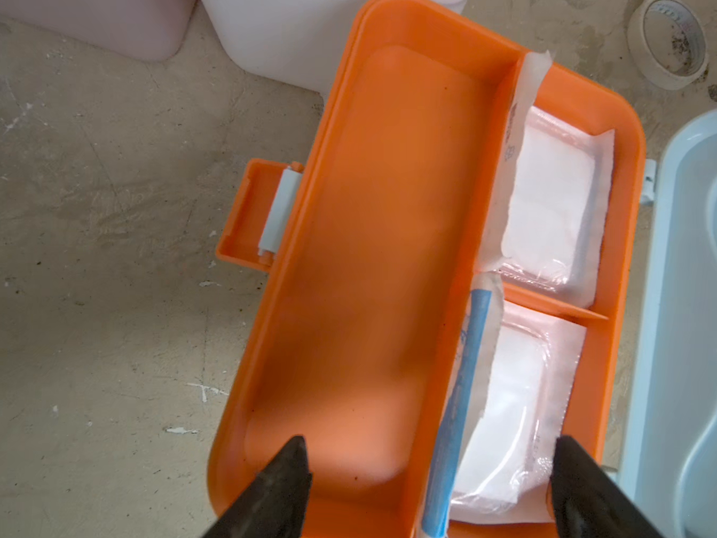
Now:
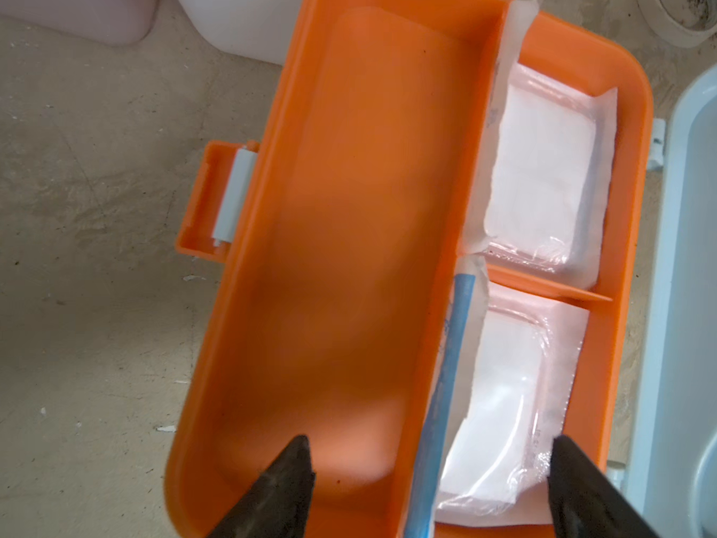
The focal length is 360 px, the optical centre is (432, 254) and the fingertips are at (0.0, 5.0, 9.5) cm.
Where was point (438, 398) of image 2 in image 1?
[456, 400]
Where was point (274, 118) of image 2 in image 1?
[319, 143]
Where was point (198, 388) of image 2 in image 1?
[242, 385]
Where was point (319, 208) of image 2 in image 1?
[350, 223]
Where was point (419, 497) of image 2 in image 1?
[437, 488]
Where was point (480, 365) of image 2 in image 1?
[494, 372]
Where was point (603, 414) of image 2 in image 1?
[598, 422]
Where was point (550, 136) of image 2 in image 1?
[554, 168]
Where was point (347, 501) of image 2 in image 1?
[362, 497]
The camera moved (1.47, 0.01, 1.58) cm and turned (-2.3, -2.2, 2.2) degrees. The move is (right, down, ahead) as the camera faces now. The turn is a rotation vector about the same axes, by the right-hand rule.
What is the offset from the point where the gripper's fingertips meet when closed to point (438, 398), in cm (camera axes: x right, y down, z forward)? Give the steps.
Match in image 1: (456, 400)
Lens distortion: small
Without the rotation = (456, 400) rotated by (2.3, 2.2, -2.2) degrees = (475, 383)
Parallax in x = 475 - 438 = 37 px
Pixels from centre = 475 - 432 = 43 px
Depth = (focal length * move right - pixels from centre * move ahead) / parallax = (360 * 1.47 - 43 * 1.58) / 37 = (529.2 - 67.94) / 37 = 461.26 / 37 = 12.5 cm
Right of the camera ~ 0.2 cm
Down from the camera ~ 4.7 cm
From the fingertips = (right, down, depth) - fingertips = (0.2, 4.7, 12.5) - (0.0, 5.0, 9.5) = (0.2, -0.3, 3.0) cm
Would the fingertips close on that exact spot? no
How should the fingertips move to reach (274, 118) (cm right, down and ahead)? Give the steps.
Match in image 1: (319, 143)
Lens distortion: small
Without the rotation = (319, 143) rotated by (2.3, 2.2, -2.2) degrees = (328, 133)
Parallax in x = 328 - 274 = 54 px
Pixels from centre = 328 - 432 = -104 px
Depth = (focal length * move right - pixels from centre * move ahead) / parallax = (360 * 1.47 - (-104) * 1.58) / 54 = (529.2 - (-164.32)) / 54 = 693.52 / 54 = 12.8 cm
Right of the camera ~ -5.6 cm
Down from the camera ~ -4.5 cm
From the fingertips = (right, down, depth) - fingertips = (-5.6, -4.5, 12.8) - (0.0, 5.0, 9.5) = (-5.6, -9.5, 3.3) cm
Would the fingertips close on that exact spot? no
